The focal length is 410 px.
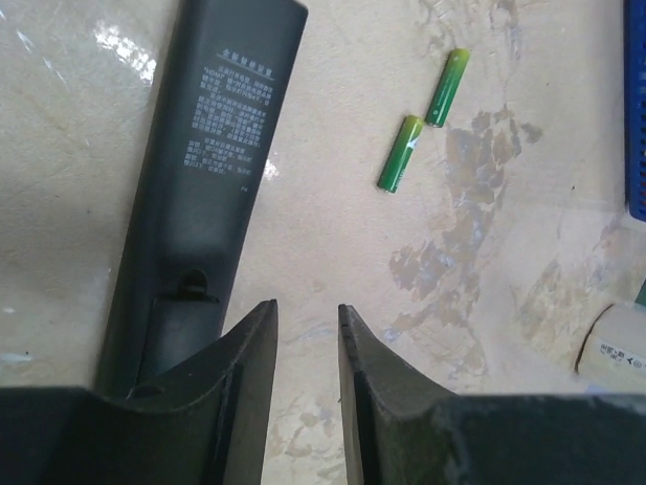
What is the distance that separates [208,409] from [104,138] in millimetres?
120

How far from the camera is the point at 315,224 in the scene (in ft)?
0.706

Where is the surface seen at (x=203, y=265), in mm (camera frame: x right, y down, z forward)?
(-48, 9, 165)

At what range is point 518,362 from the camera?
44.3cm

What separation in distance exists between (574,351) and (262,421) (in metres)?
0.574

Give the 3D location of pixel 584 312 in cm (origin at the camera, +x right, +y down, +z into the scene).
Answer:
(34.2, 9.2, 52.2)

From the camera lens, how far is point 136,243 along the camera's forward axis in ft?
0.502

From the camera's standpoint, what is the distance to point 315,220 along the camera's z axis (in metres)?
0.214

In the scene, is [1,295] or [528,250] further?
[528,250]

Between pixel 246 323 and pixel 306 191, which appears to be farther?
pixel 306 191

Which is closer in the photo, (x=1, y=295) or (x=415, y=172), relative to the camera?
(x=1, y=295)

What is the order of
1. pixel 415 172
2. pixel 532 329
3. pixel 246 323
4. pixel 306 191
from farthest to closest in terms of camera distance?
1. pixel 532 329
2. pixel 415 172
3. pixel 306 191
4. pixel 246 323

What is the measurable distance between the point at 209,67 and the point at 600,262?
52.7 centimetres

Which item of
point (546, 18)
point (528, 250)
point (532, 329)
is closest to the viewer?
point (546, 18)

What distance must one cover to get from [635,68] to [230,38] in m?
0.380

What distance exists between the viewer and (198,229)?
15.9 cm

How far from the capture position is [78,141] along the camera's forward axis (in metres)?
0.142

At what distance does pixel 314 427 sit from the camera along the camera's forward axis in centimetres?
27.0

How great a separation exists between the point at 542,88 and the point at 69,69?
300mm

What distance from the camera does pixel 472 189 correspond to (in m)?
0.286

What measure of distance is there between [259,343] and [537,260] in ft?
1.167

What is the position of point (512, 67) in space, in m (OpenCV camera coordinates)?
(0.126, -0.116, 0.268)

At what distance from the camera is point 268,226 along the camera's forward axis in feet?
0.651
